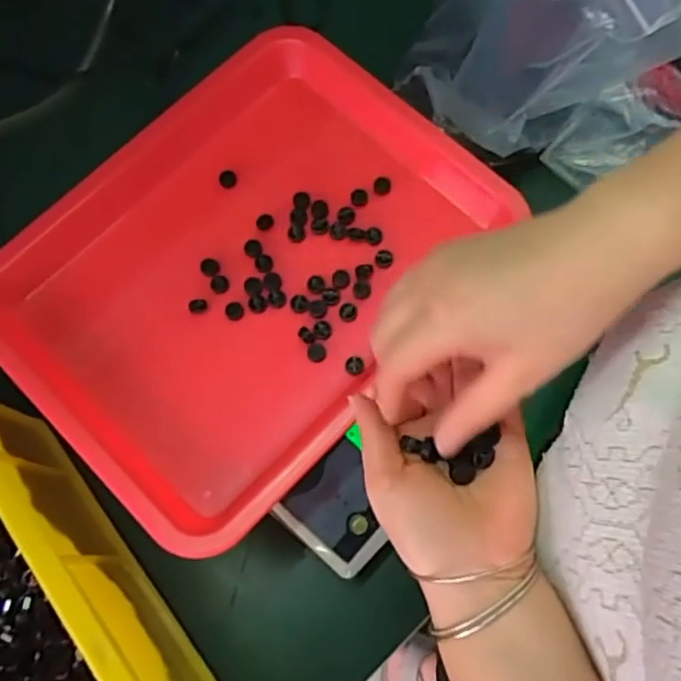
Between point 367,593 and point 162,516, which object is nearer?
point 162,516

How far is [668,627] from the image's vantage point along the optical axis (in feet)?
0.64

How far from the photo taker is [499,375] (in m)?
0.29

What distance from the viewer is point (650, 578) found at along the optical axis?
0.21 m

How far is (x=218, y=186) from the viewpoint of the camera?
50.0 centimetres

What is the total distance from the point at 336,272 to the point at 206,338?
104 millimetres

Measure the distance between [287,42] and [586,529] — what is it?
0.41 meters

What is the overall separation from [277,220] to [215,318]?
8.8 cm

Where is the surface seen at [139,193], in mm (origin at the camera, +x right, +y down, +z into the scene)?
(-150, -110, 489)

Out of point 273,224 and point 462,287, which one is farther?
point 273,224

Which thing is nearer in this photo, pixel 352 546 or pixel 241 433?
pixel 241 433

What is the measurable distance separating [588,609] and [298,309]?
267 mm

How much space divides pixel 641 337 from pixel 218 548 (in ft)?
0.88

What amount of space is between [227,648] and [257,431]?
0.661 ft

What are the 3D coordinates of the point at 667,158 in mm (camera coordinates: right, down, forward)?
(153, -85, 305)

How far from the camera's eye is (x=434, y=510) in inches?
12.34

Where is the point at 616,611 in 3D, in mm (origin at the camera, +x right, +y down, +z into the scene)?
(116, 114, 273)

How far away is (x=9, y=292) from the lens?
46.1cm

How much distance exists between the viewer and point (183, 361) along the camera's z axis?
463 mm

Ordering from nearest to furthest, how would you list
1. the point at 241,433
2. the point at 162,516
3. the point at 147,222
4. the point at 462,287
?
the point at 462,287 → the point at 162,516 → the point at 241,433 → the point at 147,222

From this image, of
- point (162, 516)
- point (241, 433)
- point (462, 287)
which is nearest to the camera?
point (462, 287)

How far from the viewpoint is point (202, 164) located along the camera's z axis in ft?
1.64

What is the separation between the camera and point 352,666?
0.52 metres
